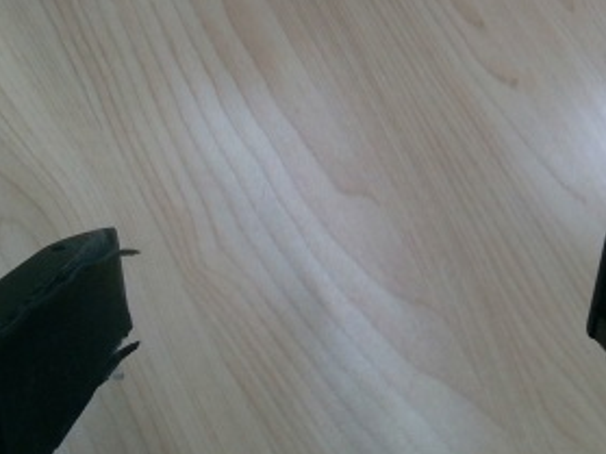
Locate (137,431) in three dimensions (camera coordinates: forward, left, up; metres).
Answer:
(0.167, 0.057, -0.071)

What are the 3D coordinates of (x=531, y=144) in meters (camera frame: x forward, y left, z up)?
(0.221, -0.109, 0.040)

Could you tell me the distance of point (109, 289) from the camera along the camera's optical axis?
0.084 meters

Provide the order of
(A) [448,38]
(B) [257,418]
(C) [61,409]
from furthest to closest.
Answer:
(A) [448,38]
(B) [257,418]
(C) [61,409]

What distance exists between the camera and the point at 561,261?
0.214 meters

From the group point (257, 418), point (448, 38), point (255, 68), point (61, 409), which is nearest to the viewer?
point (61, 409)

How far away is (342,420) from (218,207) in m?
0.095

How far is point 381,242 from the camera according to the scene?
19.7 centimetres

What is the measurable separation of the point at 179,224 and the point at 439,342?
0.380ft

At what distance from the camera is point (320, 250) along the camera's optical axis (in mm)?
191

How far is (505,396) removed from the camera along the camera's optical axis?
198 millimetres

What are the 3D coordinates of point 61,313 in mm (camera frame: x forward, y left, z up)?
(71, 35, -13)

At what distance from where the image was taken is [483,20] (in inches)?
8.94

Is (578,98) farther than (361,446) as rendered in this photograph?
Yes

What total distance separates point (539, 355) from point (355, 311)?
0.087m

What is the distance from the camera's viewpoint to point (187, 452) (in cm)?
17.0

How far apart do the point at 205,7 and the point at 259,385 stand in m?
0.155

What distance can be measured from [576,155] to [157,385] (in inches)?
8.45

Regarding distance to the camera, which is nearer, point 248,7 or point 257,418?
point 257,418

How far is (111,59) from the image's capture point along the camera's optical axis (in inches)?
7.34

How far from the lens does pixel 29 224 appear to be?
171 mm

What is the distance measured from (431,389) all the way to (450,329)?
0.086 ft
